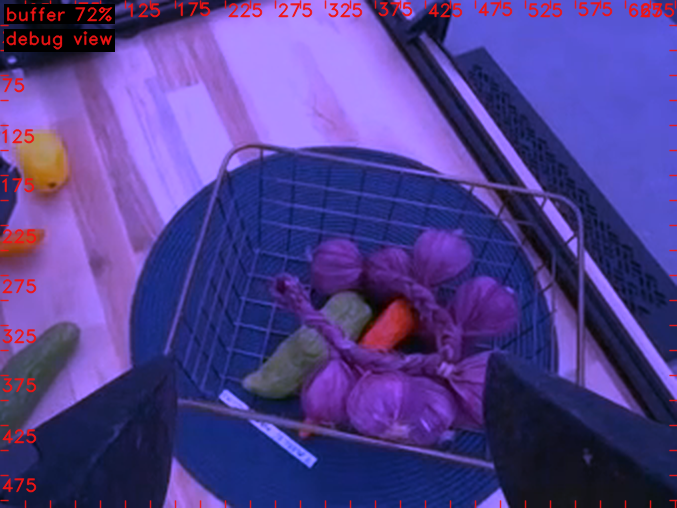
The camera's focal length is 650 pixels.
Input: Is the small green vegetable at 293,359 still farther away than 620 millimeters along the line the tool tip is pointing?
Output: no
